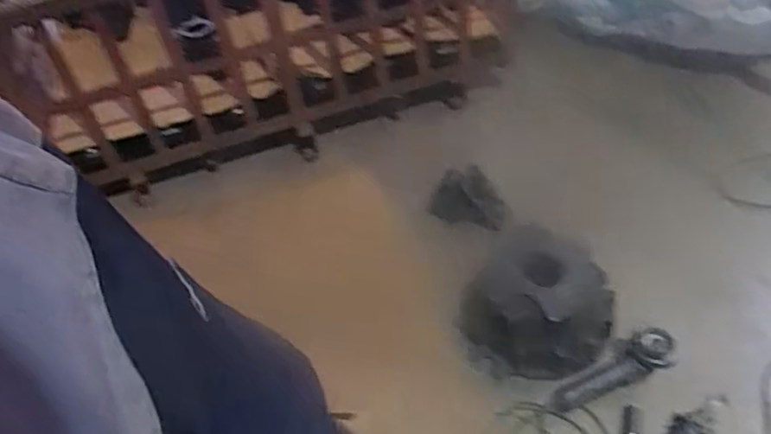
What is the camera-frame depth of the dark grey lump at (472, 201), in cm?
182.5
